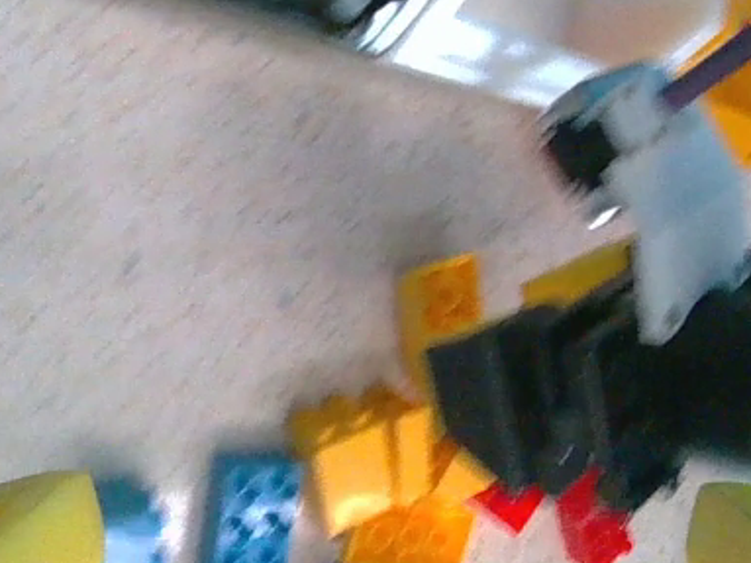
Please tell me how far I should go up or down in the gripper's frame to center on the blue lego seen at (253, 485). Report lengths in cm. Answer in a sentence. In gripper coordinates, the vertical correction needed to align with the blue lego seen at (253, 485) is 14.4 centimetres down.
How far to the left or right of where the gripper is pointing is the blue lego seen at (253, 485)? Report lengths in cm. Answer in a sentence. I need to move sideways to line up with the blue lego seen at (253, 485), and the move is 5.3 centimetres to the left.
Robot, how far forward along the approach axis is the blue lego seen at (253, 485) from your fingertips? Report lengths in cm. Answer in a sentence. Moving straight along its axis, the tool tip reaches the level of the blue lego seen at (253, 485) after 14.9 centimetres.
